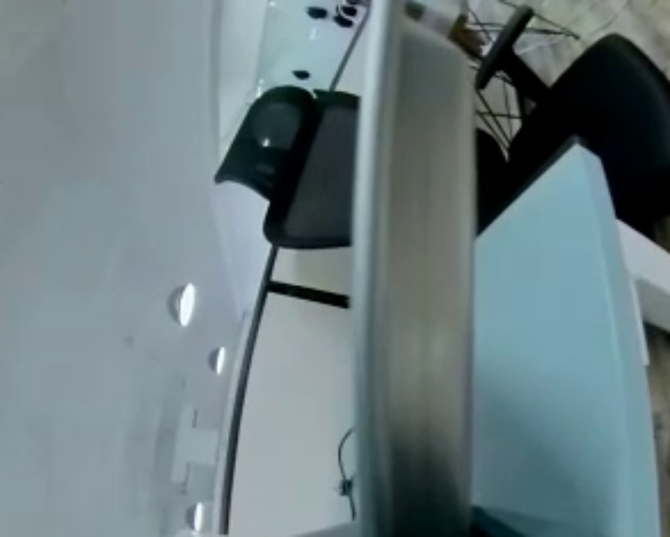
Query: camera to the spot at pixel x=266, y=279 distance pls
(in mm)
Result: 1018
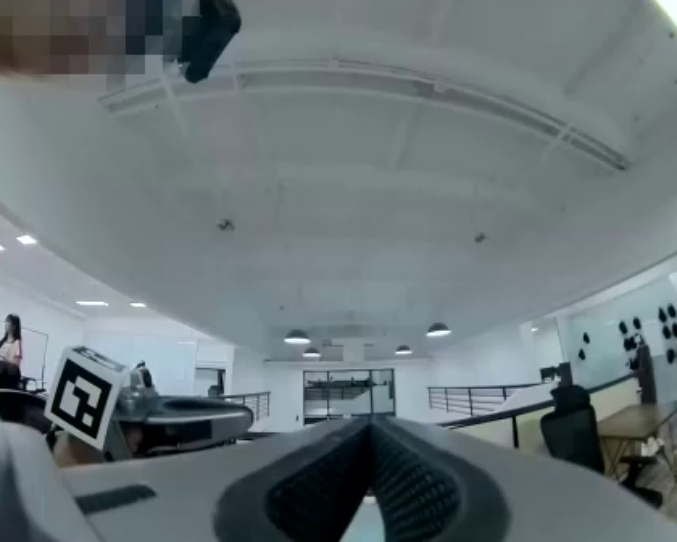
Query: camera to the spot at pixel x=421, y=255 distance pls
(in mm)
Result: 4206
